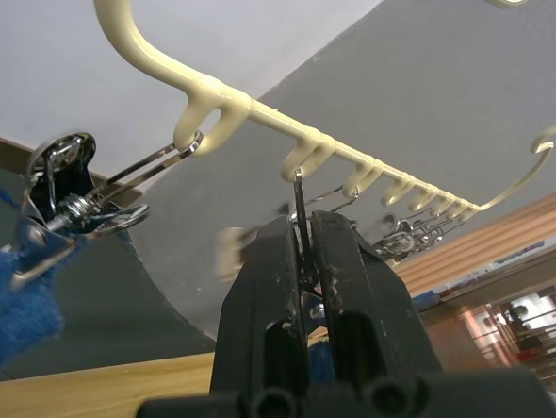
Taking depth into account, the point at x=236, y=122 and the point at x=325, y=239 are 5 centimetres apart.
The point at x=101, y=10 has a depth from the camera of 7 centimetres.
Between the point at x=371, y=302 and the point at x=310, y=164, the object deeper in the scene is the point at x=310, y=164.
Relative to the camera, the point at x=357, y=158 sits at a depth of 18 centimetres.
